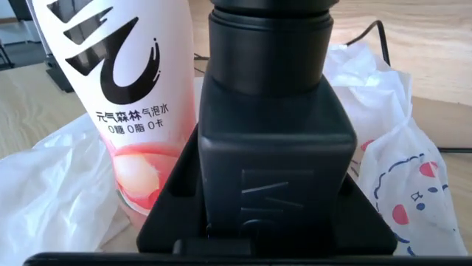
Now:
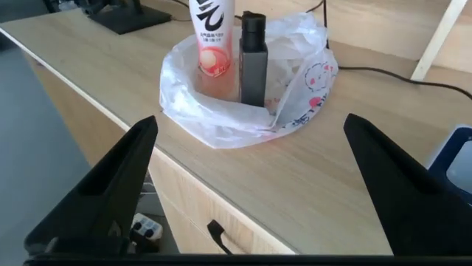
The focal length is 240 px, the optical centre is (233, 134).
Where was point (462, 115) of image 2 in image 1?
out of view
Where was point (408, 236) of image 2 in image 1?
on the gripper
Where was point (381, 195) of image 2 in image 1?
on the gripper
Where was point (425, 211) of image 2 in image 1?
on the gripper
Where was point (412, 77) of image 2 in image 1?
out of view
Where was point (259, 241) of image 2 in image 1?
out of view
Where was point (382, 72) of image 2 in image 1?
out of view
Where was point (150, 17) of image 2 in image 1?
hidden
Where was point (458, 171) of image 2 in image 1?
out of view
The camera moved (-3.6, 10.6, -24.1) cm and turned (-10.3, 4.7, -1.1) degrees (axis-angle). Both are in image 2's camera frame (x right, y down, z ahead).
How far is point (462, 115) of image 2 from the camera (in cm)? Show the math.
In image 1: out of view, so can't triangulate
Depth ≈ 40.2 cm
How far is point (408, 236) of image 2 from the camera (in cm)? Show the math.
In image 1: it moves with the camera, so can't triangulate
Depth ≈ 8.0 cm
